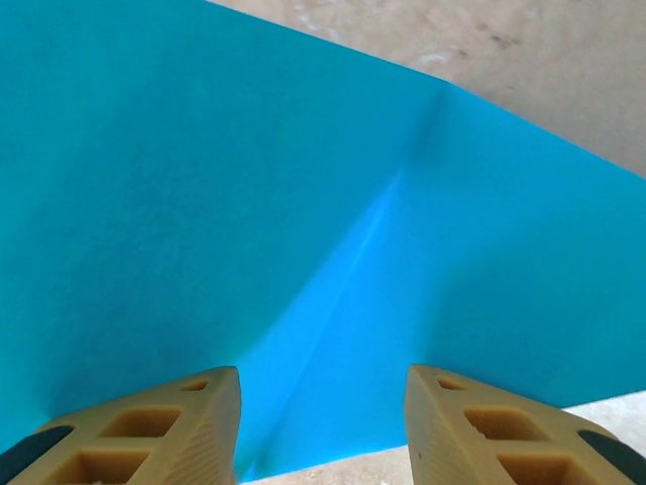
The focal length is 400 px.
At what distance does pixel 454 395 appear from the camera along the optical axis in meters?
0.075

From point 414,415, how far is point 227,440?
4.1cm

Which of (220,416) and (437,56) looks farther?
(437,56)

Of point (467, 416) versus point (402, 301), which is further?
point (402, 301)

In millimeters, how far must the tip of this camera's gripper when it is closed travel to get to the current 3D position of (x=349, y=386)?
25

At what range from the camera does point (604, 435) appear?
6.2 cm

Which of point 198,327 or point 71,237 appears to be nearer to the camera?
point 71,237

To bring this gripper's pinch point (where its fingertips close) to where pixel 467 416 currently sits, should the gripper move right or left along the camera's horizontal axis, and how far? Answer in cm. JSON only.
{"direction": "right", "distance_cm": 2.5}

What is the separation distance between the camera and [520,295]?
0.274ft

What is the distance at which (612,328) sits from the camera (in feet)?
0.238

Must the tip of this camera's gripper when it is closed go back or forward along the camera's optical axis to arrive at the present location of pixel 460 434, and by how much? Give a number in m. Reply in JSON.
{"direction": "back", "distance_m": 0.032}

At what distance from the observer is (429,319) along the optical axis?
0.320 ft

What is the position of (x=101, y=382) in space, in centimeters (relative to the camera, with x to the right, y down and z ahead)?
(-4.2, 2.7, 7.6)

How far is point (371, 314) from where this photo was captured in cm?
10.9

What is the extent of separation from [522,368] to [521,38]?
7.4cm

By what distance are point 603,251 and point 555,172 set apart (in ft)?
0.060

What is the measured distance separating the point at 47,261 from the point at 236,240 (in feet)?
0.106

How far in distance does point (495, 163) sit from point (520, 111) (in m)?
0.017

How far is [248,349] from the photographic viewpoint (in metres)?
0.101

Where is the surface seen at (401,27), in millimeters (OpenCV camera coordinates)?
(21, -56, 105)

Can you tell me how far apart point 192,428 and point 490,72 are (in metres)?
0.100

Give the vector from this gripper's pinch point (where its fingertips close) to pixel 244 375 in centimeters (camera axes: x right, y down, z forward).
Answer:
(-2.1, 0.2, 1.2)

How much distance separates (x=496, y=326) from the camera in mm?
86

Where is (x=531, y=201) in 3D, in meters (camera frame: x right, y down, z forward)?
(0.045, -0.008, 0.084)

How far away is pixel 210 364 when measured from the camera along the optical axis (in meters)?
0.093
